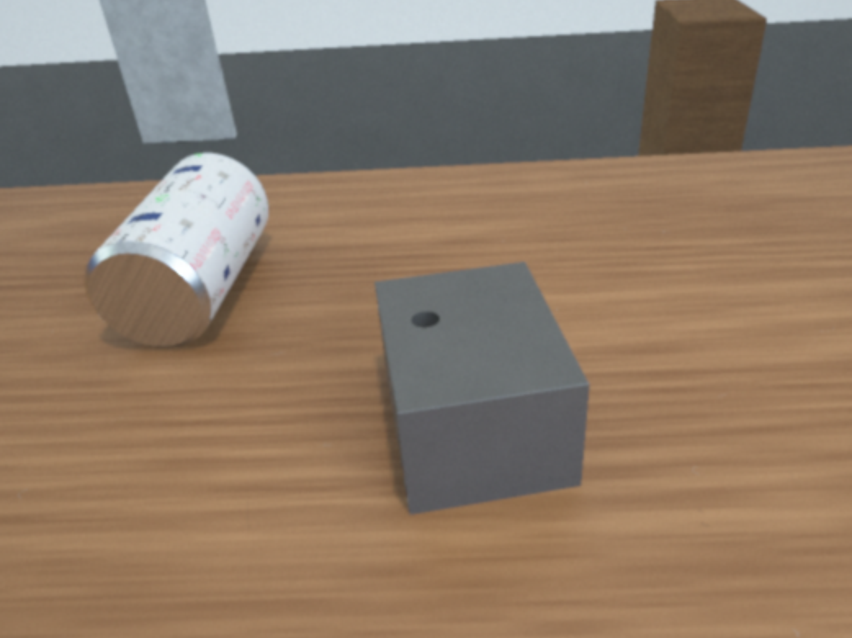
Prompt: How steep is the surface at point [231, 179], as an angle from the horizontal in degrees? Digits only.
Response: 41

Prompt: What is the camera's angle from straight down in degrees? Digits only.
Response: 55

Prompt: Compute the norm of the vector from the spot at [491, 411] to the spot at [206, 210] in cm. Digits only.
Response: 22.2

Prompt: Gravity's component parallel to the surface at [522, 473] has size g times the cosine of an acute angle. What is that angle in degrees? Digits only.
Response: 0

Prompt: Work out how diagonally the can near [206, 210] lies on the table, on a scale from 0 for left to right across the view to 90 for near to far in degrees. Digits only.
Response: 85

